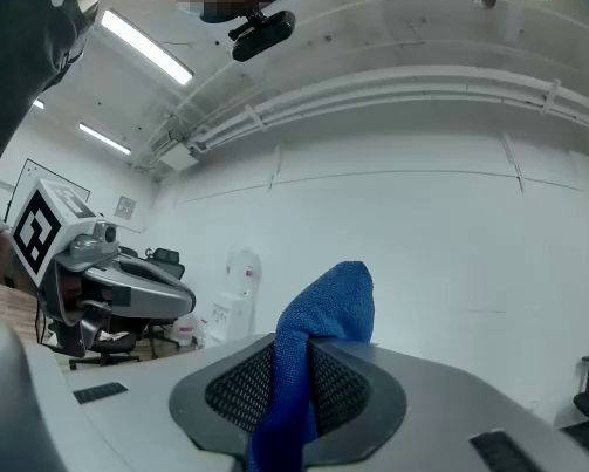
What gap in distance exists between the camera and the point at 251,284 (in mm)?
1684

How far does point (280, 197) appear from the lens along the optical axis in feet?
6.10

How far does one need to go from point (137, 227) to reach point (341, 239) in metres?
4.90

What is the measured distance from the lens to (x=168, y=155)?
2650mm

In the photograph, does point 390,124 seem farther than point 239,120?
No

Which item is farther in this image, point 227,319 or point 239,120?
point 239,120

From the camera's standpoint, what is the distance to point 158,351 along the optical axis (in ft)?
4.59

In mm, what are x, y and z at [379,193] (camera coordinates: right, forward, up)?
(704, 1366, 354)

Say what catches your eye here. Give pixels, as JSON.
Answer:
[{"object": "cloth", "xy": [292, 364]}]

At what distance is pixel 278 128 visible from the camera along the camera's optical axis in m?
2.29

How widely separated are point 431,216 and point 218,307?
191.8 centimetres

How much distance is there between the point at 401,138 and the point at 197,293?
114.02 inches

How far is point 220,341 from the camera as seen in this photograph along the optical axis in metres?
1.34

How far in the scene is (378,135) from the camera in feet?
5.01

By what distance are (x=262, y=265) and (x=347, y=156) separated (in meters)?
1.35

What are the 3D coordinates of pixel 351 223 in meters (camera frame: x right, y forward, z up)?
(0.470, 1.415, 0.108)

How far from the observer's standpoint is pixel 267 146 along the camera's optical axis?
2258 mm

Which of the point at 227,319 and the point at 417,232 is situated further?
the point at 227,319
